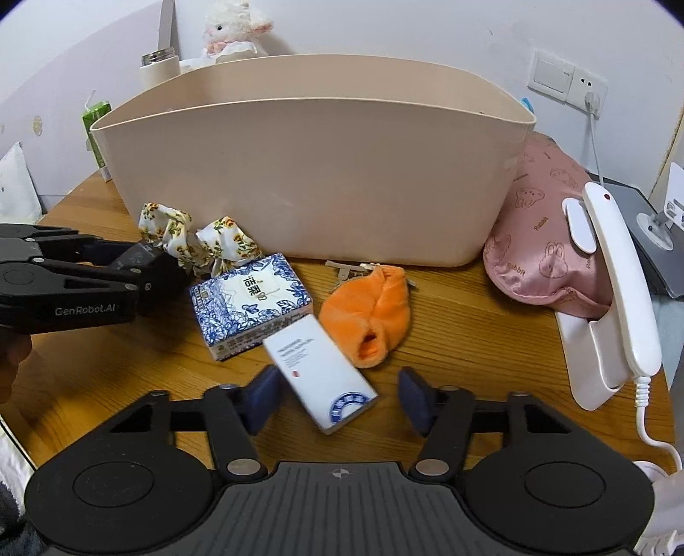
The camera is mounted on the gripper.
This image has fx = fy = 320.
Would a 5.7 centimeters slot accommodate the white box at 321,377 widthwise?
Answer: Yes
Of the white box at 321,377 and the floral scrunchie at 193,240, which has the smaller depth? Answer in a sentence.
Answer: When the white box at 321,377 and the floral scrunchie at 193,240 are compared by distance to the camera, the closer is the white box.
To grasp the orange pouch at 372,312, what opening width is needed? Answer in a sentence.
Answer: The orange pouch at 372,312 has a width of 5.1 centimeters.
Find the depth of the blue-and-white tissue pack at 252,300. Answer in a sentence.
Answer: The distance between the lens and the blue-and-white tissue pack at 252,300 is 17.3 centimeters.
